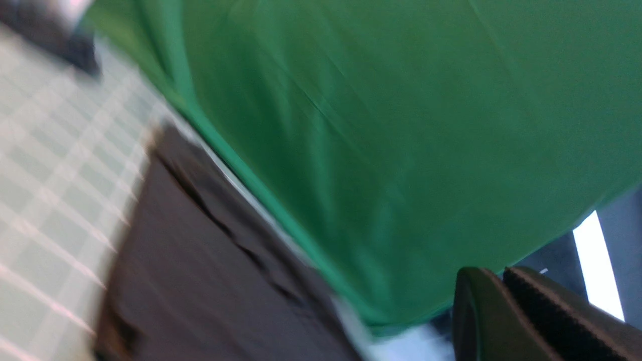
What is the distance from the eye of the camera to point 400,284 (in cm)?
84.6

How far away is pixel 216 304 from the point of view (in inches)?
17.09

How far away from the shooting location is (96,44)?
1.668ft

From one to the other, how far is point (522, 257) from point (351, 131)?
43.2 centimetres

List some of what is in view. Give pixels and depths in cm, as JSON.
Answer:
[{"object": "shirt", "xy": [200, 280], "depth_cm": 43.1}]

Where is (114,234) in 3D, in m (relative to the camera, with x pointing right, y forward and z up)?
(-0.161, 0.351, -0.038)

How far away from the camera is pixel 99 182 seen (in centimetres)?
37.1

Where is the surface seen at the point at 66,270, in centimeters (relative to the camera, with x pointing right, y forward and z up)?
(-16.2, 28.7, -5.3)

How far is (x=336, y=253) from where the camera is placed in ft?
2.604

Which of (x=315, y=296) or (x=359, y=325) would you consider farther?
(x=359, y=325)

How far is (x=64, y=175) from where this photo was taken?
1.109ft

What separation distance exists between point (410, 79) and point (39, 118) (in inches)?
17.99

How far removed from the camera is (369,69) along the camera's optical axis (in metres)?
0.625

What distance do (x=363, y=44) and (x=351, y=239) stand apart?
0.326 m

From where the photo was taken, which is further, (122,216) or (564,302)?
(122,216)

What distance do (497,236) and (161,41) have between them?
2.057ft

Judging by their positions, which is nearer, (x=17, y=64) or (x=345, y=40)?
(x=17, y=64)

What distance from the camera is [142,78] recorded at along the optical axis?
1.874 feet
